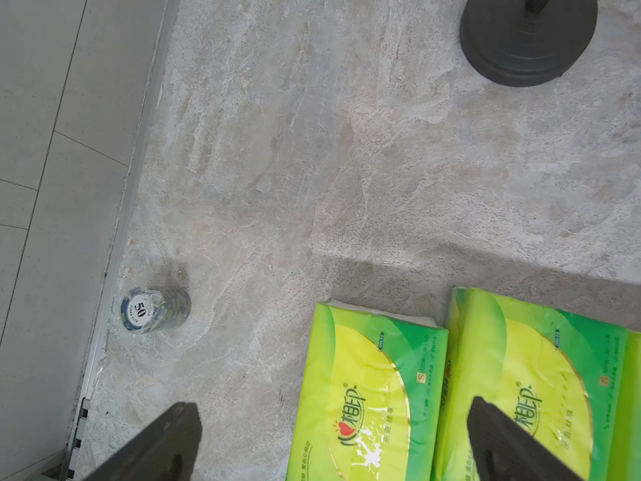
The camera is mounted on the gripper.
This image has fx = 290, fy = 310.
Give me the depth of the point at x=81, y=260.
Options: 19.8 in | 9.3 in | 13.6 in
13.6 in
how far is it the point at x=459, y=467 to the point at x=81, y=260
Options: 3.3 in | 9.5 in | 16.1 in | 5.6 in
16.1 in
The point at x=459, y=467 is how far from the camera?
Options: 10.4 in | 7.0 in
7.0 in
